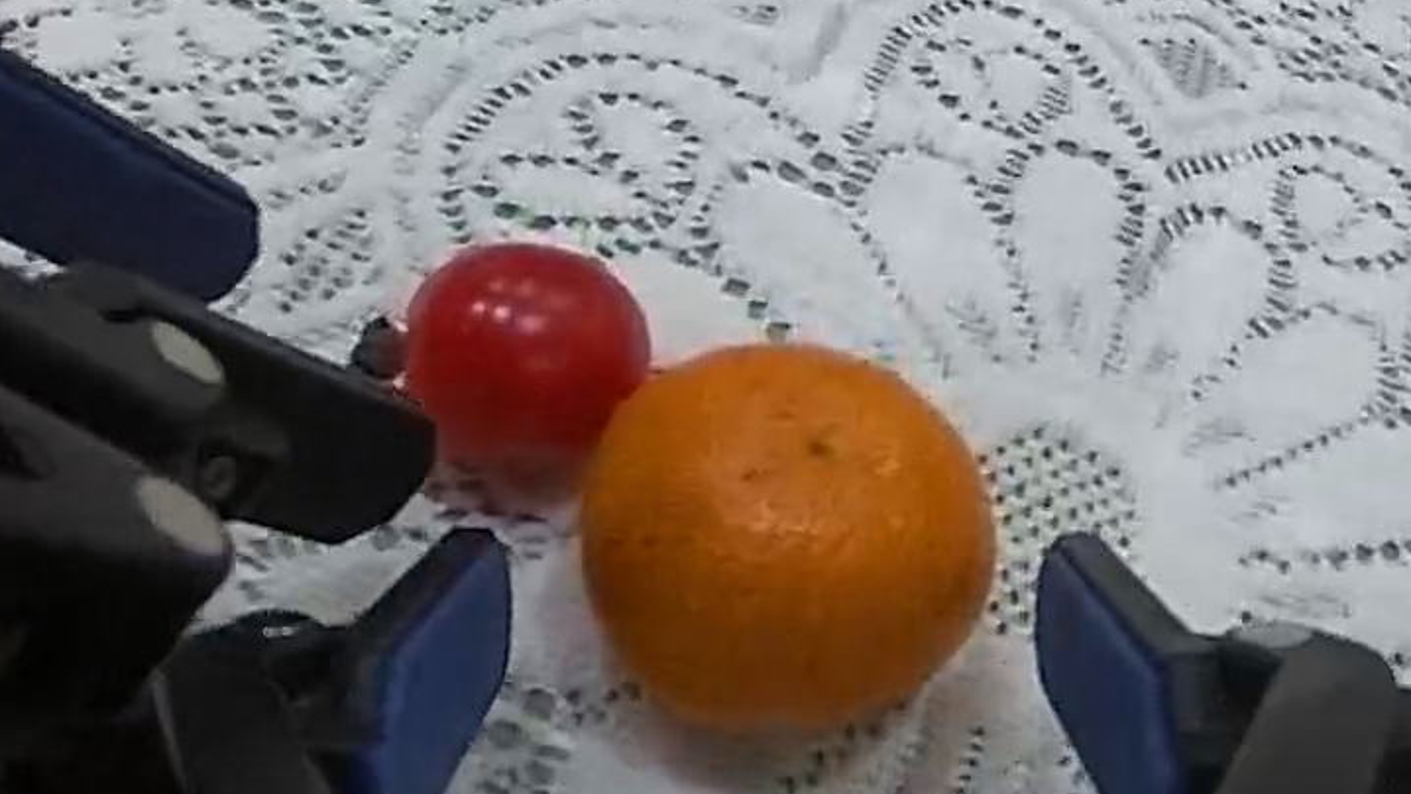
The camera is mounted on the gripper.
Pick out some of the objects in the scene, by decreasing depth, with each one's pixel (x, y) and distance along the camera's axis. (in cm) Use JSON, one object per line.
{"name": "red cherry tomato", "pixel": [519, 356], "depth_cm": 17.9}
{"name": "orange fruit", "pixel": [775, 535], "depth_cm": 15.4}

